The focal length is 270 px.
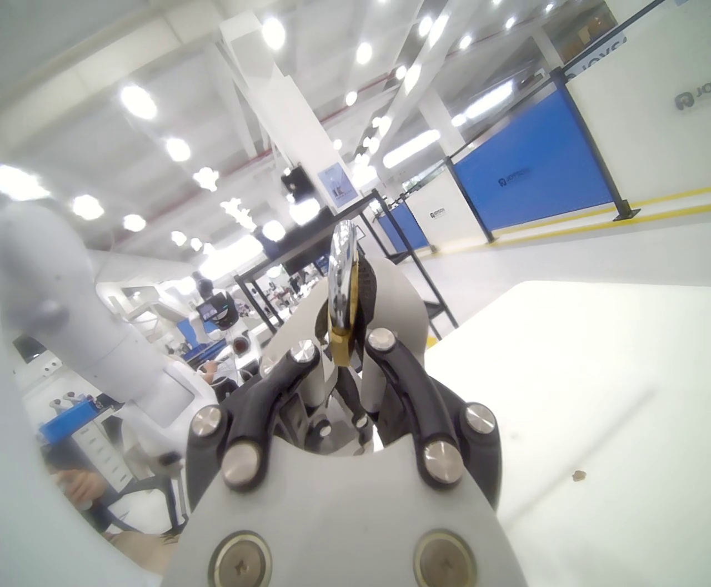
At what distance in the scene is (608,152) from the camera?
167.4 centimetres

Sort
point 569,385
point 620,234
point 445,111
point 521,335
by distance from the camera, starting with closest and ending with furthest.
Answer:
point 569,385
point 521,335
point 620,234
point 445,111

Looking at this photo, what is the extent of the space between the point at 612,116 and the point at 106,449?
15.460 ft

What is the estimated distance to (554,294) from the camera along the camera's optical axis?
55.6 cm

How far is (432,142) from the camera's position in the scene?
6.642 metres

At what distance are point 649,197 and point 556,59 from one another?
21.260 feet

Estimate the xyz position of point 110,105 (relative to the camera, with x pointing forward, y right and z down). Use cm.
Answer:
(338.0, -341.9, -242.9)

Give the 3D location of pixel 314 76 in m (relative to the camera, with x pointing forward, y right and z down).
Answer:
(4.731, -0.761, -3.717)

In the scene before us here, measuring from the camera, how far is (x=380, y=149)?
268.35 inches

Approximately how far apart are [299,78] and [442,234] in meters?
3.762

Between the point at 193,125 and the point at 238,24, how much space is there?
2.021 meters

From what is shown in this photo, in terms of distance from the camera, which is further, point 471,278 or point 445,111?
point 445,111

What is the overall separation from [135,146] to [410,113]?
5928mm

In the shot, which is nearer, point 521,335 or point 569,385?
point 569,385

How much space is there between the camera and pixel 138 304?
5918mm

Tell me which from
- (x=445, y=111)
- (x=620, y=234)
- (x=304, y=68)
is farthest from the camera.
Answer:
(x=445, y=111)

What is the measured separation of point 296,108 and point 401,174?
353.9 cm

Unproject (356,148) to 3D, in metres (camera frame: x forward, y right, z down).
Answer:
(6.852, 0.017, -3.410)

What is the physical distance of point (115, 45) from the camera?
2.803 m

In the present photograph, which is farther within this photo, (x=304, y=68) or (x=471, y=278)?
(x=304, y=68)

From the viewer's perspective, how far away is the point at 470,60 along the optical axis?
591.3 cm

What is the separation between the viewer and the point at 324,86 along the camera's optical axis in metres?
5.061

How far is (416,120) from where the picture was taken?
6.771 m
